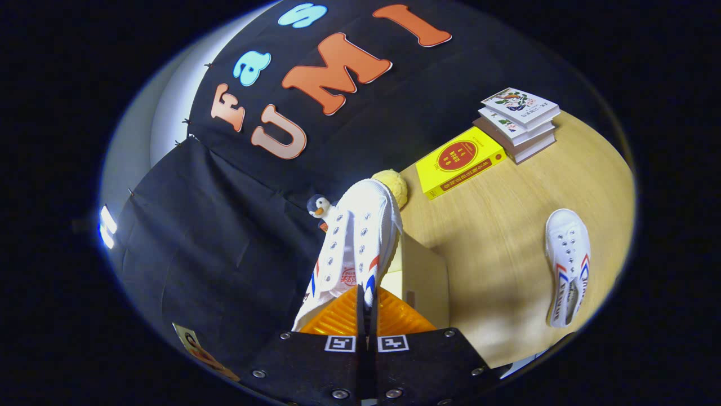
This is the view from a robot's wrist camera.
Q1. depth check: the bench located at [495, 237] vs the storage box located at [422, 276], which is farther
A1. The bench lies farther out.

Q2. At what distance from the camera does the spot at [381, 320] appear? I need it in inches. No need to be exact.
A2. Maybe 4 inches.

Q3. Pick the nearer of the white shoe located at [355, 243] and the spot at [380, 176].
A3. The white shoe located at [355, 243] is the nearer one.

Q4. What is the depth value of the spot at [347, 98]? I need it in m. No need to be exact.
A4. 0.59 metres, roughly.

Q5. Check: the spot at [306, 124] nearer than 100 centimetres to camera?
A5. yes

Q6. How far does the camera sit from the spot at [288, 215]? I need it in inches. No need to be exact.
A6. Around 43 inches.

